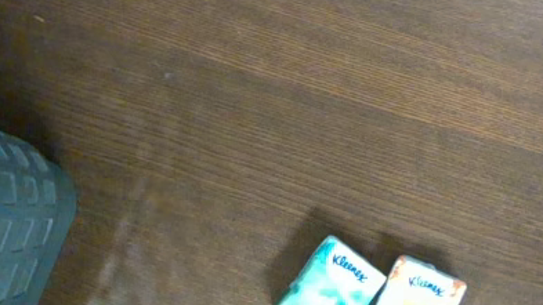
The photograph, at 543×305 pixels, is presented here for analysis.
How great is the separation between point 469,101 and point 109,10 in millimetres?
316

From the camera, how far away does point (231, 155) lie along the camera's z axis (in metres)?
0.379

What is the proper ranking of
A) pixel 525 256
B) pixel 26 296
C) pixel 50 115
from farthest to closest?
pixel 50 115 > pixel 26 296 > pixel 525 256

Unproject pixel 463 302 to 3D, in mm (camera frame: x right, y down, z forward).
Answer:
(150, 118, 328)

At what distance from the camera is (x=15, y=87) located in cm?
42.2

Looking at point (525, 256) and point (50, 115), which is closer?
point (525, 256)

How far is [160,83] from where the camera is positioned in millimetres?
399

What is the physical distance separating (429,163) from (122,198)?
255mm

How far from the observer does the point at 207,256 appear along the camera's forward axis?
37.0 centimetres

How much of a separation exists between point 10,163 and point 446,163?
30.8 centimetres

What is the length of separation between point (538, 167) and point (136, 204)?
329 millimetres

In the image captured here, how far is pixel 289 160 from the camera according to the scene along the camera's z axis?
369mm

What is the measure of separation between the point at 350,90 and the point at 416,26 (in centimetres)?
7.7

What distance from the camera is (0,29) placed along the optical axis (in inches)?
17.04

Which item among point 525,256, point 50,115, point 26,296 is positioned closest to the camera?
point 525,256

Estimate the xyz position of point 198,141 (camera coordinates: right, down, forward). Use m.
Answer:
(-0.060, -0.009, 0.385)

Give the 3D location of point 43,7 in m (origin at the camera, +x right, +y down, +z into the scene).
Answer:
(-0.198, -0.126, 0.429)

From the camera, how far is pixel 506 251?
328 mm

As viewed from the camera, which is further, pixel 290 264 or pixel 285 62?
pixel 285 62

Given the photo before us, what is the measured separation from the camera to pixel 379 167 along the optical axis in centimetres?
35.5

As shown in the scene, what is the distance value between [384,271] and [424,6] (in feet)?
0.724

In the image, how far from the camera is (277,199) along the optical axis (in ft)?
1.202

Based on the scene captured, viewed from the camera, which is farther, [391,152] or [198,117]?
[198,117]
